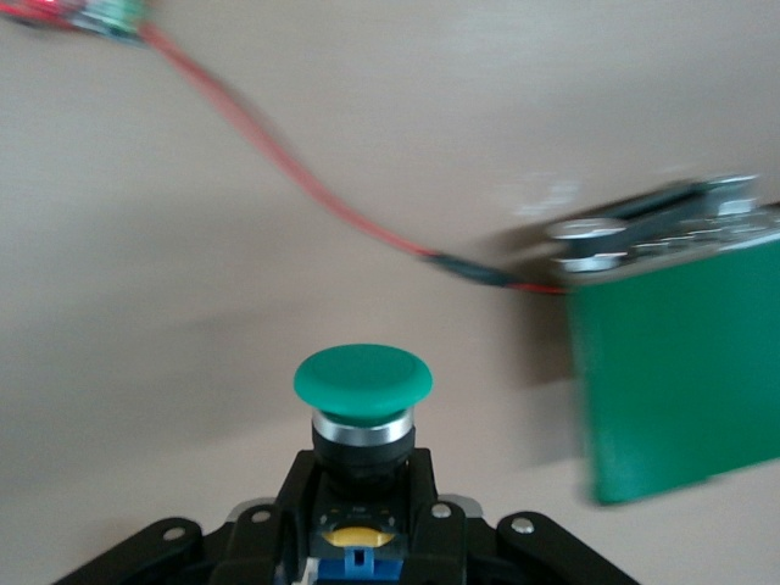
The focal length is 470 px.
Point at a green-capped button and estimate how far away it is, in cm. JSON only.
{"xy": [358, 383], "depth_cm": 12.9}
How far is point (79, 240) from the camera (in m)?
0.264
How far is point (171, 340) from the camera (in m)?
0.290
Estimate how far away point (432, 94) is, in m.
0.260
